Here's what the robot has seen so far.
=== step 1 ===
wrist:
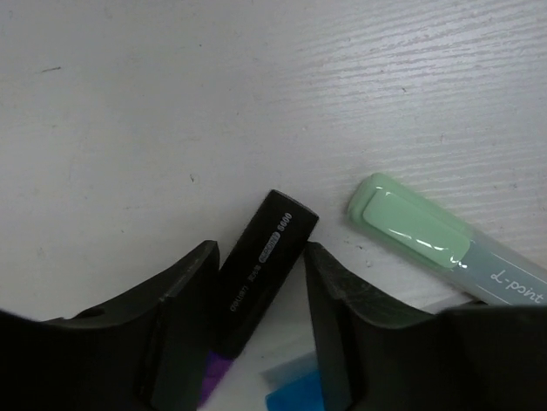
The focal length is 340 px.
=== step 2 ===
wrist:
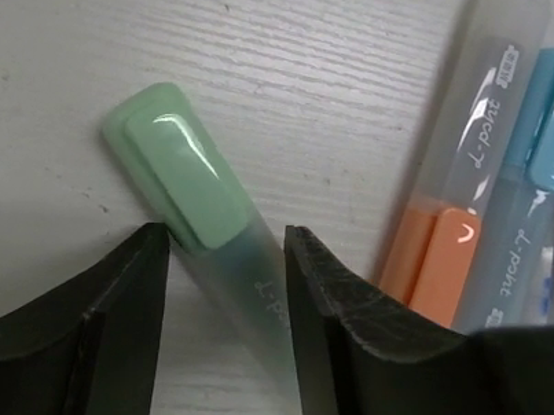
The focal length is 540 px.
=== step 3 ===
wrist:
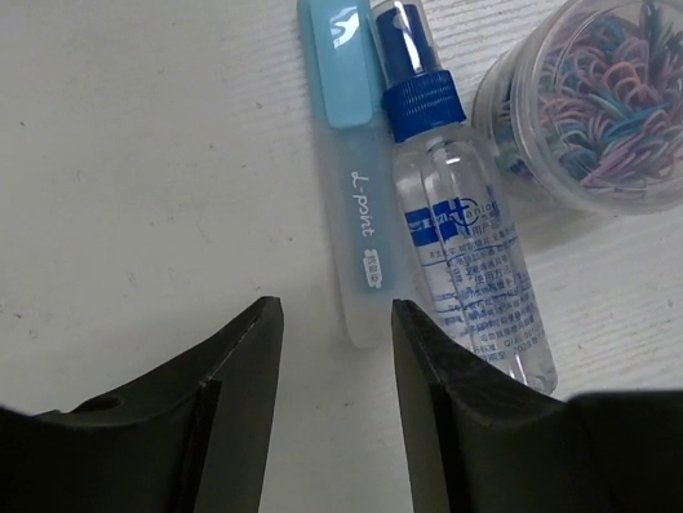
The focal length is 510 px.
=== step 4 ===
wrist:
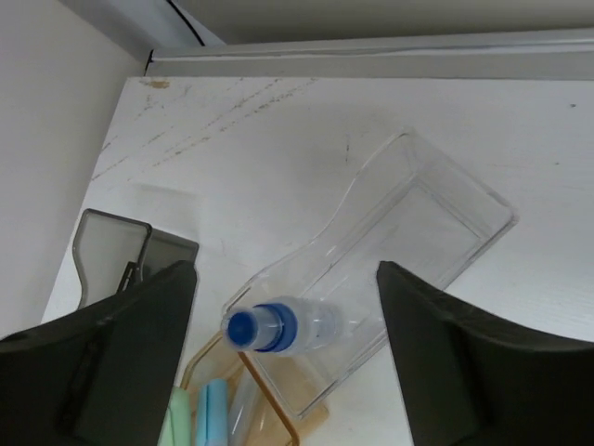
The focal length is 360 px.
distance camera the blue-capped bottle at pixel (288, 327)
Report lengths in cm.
About 20.2 cm.
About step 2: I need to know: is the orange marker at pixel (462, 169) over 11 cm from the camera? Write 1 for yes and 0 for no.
1
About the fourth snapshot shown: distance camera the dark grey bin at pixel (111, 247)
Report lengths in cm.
Maybe 32.4 cm.
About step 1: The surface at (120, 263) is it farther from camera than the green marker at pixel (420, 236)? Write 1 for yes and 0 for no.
1
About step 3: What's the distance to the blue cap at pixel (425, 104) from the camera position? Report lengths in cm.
14.9 cm, roughly.
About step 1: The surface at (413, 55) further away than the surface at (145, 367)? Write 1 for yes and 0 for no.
1
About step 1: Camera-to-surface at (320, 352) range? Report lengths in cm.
I'd say 11.0 cm.
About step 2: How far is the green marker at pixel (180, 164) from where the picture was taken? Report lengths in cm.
13.7 cm or so.
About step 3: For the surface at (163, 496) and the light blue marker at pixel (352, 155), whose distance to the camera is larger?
The farther one is the light blue marker at pixel (352, 155).
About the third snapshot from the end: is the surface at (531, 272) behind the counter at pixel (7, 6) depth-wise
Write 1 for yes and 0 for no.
1
